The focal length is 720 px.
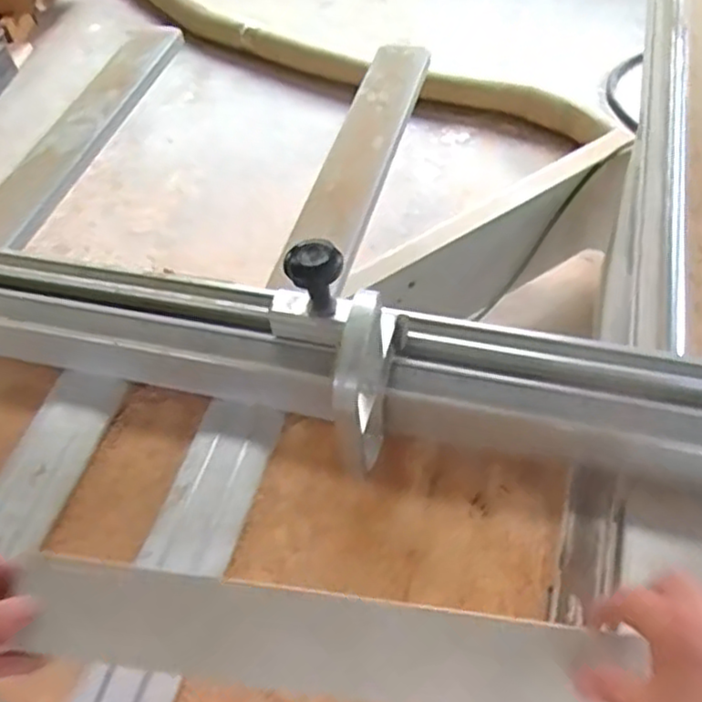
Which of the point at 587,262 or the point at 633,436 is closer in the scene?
the point at 633,436

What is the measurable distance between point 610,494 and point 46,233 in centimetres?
211.5

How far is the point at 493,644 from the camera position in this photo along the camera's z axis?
0.458 metres

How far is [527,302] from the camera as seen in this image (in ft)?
6.683

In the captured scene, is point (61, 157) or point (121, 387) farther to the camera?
point (61, 157)

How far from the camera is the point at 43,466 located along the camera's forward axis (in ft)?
2.243

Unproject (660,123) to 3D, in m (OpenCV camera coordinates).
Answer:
(0.501, -0.369, 1.173)

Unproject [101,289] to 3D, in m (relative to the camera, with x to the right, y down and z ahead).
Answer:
(-0.251, -0.062, 0.721)

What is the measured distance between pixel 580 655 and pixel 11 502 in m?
0.506

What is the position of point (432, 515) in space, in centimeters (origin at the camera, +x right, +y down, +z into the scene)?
(7.1, 14.4, 63.1)

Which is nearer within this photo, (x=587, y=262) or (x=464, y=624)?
(x=464, y=624)

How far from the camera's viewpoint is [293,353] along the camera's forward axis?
26.08 inches

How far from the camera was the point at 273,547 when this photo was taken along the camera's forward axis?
622 millimetres

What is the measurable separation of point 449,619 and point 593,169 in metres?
1.497

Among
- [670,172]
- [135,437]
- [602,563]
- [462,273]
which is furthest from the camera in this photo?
[462,273]

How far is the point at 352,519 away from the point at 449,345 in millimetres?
176

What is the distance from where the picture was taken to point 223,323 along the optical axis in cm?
68.4

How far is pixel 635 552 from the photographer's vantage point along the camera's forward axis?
1.915 ft

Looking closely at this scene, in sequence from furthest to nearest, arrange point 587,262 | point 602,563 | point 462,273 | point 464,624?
point 587,262
point 462,273
point 602,563
point 464,624

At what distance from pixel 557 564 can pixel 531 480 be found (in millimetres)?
78

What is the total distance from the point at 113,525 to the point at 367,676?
0.943 feet

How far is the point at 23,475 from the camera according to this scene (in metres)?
0.676

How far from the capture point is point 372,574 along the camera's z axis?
1.983ft
